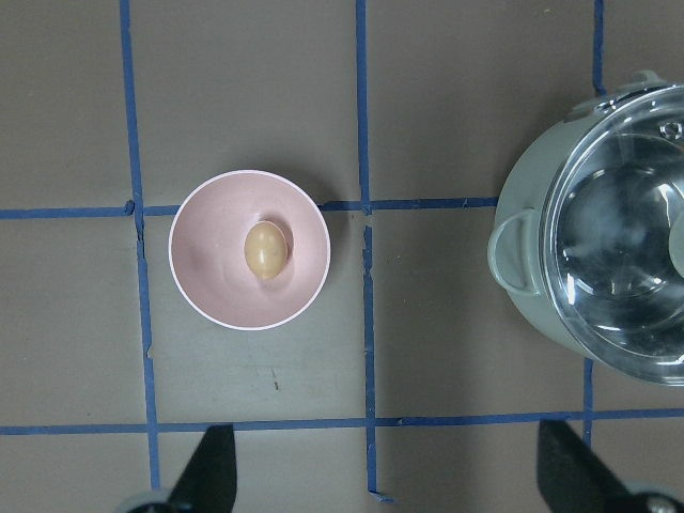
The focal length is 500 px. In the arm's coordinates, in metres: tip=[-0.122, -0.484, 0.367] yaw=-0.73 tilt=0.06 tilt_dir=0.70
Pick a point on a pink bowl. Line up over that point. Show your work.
Pink bowl: pixel (215, 219)
Going straight down, the gripper lands at: (356, 293)
Offset right in the picture ≈ -0.142 m
Offset up in the picture ≈ 0.082 m
Picture right, in the arm's axes = (cos(yaw), sin(yaw)) = (cos(-0.73), sin(-0.73)) = (0.745, -0.667)
Picture up, in the arm's axes = (-sin(yaw), cos(yaw)) = (0.667, 0.745)
Move = offset right · picture right + offset up · picture up = -0.142 · (0.745, -0.667) + 0.082 · (0.667, 0.745) = (-0.051, 0.156) m
Goal = tip + move = (-0.122, -0.484) + (-0.051, 0.156) = (-0.173, -0.328) m
Distance to move = √((-0.051)² + 0.156²) = 0.164 m
Lined up already (within 0.02 m)? 0.164 ≥ 0.02, so no
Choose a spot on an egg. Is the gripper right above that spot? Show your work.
Egg: pixel (264, 241)
Going straight down, the gripper lands at: (356, 293)
Offset right in the picture ≈ -0.090 m
Offset up in the picture ≈ 0.060 m
Picture right, in the arm's axes = (cos(yaw), sin(yaw)) = (cos(-0.73), sin(-0.73)) = (0.745, -0.667)
Picture up, in the arm's axes = (-sin(yaw), cos(yaw)) = (0.667, 0.745)
Move = offset right · picture right + offset up · picture up = -0.090 · (0.745, -0.667) + 0.060 · (0.667, 0.745) = (-0.027, 0.105) m
Goal = tip + move = (-0.122, -0.484) + (-0.027, 0.105) = (-0.149, -0.379) m
Distance to move = √((-0.027)² + 0.105²) = 0.108 m
Lined up (within 0.02 m)? 0.108 ≥ 0.02, so no
